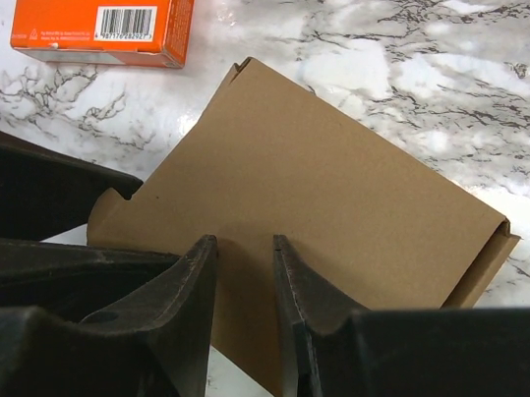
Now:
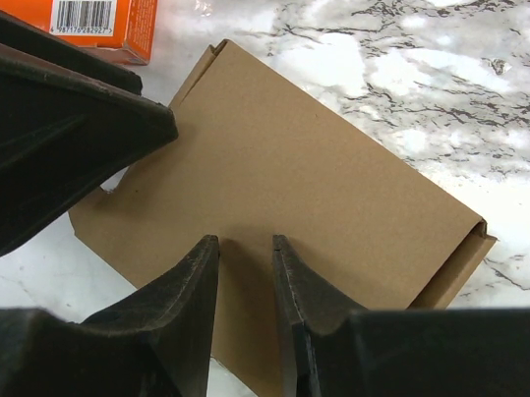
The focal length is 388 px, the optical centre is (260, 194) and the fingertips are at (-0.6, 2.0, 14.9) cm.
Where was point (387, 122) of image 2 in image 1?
[411, 123]
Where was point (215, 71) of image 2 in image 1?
[240, 84]
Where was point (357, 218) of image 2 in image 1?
[385, 221]
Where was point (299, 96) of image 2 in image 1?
[323, 107]
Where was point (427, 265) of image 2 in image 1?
[456, 265]
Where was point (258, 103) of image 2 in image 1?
[282, 113]
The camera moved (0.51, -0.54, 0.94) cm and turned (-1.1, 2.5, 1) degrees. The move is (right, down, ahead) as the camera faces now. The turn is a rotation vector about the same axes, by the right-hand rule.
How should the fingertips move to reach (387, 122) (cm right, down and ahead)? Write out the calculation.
In image 1: (411, 123)
Lens distortion: small
With the camera's turn undone = (411, 123) rotated by (1.1, -2.5, -1) degrees = (391, 114)
Disparity in y = 114 - 122 = -8 px, too small to triangulate
Estimated depth ~ 17.2 cm
Right of the camera = (x - centre x) * depth / focal length = (387 - 260) * 17.2 / 388 = 5.6 cm
Down from the camera = (y - centre y) * depth / focal length = (122 - 194) * 17.2 / 388 = -3.2 cm
From the fingertips = (right, down, depth) - fingertips = (5.6, -3.2, 17.2) - (-0.6, 2.0, 14.9) = (6.2, -5.2, 2.3) cm
Would the fingertips close on that exact spot? no
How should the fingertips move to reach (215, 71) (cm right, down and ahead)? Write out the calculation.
In image 1: (240, 84)
Lens distortion: small
With the camera's turn undone = (240, 84) rotated by (1.1, -2.5, -1) degrees = (221, 76)
Disparity in x = 221 - 215 = 6 px, too small to triangulate
Estimated depth ~ 16.1 cm
Right of the camera = (x - centre x) * depth / focal length = (215 - 260) * 16.1 / 388 = -1.9 cm
Down from the camera = (y - centre y) * depth / focal length = (71 - 194) * 16.1 / 388 = -5.1 cm
From the fingertips = (right, down, depth) - fingertips = (-1.9, -5.1, 16.1) - (-0.6, 2.0, 14.9) = (-1.3, -7.1, 1.2) cm
Would the fingertips close on that exact spot? no
